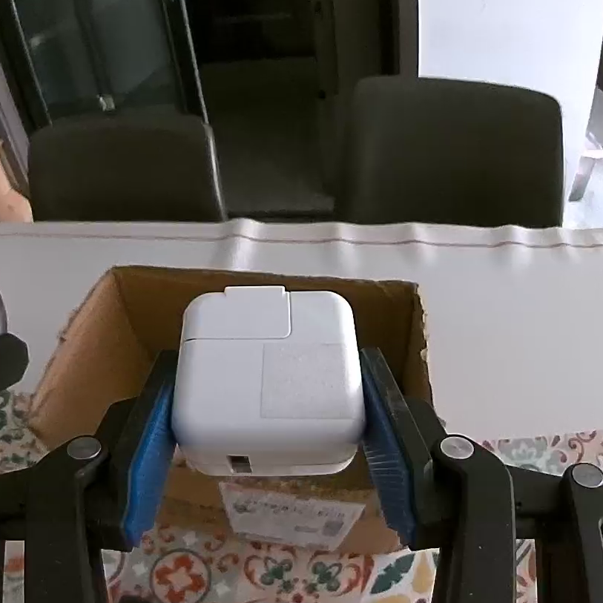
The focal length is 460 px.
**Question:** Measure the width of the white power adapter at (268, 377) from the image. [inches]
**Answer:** Just about 1.7in.

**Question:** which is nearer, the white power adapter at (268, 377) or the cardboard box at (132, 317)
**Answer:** Pretty sure it's the white power adapter.

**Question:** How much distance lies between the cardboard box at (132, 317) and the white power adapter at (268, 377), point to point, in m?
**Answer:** Approximately 0.293m.

